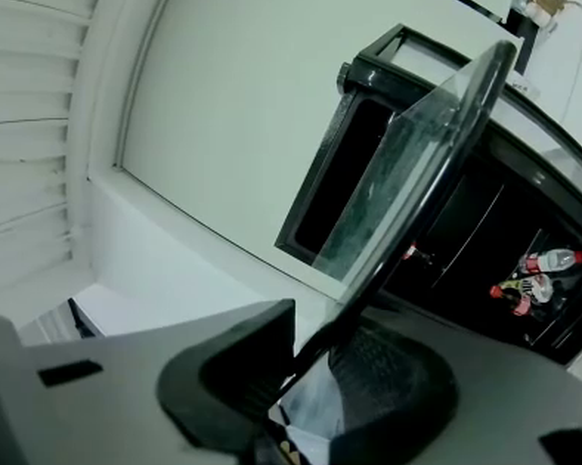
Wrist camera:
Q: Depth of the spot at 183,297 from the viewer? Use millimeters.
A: 1496 mm
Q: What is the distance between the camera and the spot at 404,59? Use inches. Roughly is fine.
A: 14 in
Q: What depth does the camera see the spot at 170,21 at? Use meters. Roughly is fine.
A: 0.99 m
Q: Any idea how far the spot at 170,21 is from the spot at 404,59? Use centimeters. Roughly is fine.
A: 157 cm
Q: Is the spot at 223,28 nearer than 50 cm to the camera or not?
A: No
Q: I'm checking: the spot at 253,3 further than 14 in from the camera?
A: Yes
